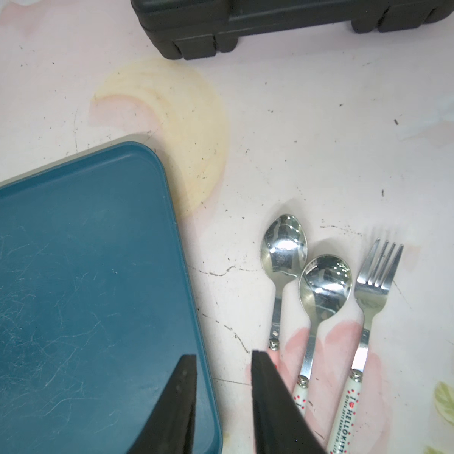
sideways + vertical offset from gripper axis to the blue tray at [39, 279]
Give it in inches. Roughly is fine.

Left 7 inches, down 3 inches.

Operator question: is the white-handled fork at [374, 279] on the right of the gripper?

Yes.

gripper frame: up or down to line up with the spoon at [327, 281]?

Down.

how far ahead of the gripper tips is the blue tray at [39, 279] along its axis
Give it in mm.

134 millimeters.

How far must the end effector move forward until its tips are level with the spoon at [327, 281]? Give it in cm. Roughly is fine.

8 centimeters.

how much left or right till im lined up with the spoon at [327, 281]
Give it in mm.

Right 74 millimeters.

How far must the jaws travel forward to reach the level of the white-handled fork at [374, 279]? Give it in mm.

97 millimeters.

